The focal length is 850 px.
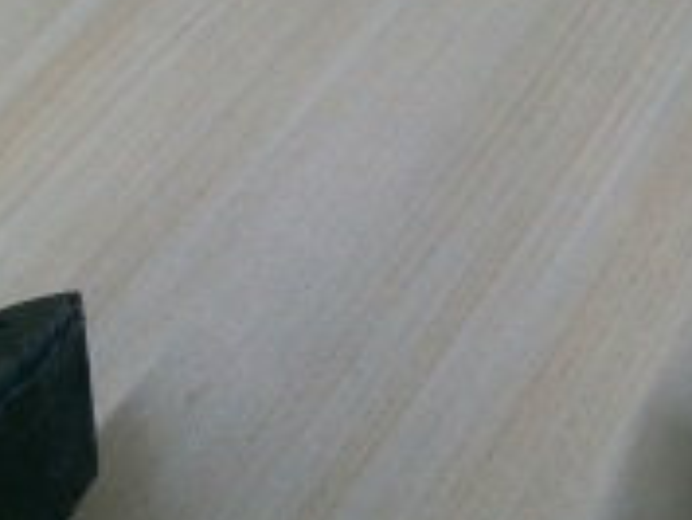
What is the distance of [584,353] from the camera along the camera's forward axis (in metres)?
0.113

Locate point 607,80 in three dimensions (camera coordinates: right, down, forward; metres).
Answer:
(0.042, -0.029, 0.136)

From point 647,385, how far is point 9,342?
78 millimetres

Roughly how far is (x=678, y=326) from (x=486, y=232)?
2.9 cm

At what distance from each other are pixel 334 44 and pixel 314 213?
0.033m

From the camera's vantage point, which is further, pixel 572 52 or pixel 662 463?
pixel 572 52

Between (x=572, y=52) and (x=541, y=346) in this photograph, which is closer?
(x=541, y=346)

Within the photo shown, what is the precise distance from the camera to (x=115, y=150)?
13.0 centimetres

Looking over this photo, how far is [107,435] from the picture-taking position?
4.24 inches

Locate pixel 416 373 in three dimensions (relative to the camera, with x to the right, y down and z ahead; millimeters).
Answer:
(9, 15, 112)

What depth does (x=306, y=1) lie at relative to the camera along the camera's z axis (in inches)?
5.71

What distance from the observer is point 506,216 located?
123mm

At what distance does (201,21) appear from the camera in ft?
0.470

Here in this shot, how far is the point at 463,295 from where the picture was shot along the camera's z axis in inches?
4.62

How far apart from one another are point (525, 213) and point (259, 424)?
0.160ft

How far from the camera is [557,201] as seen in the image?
0.125 meters

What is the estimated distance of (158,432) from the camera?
0.355ft

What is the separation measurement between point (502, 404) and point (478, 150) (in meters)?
0.041

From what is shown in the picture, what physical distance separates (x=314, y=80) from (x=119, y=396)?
0.192ft

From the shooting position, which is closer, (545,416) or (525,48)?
(545,416)

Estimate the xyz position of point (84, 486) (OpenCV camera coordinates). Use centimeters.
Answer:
(-2.7, 2.4, 8.8)
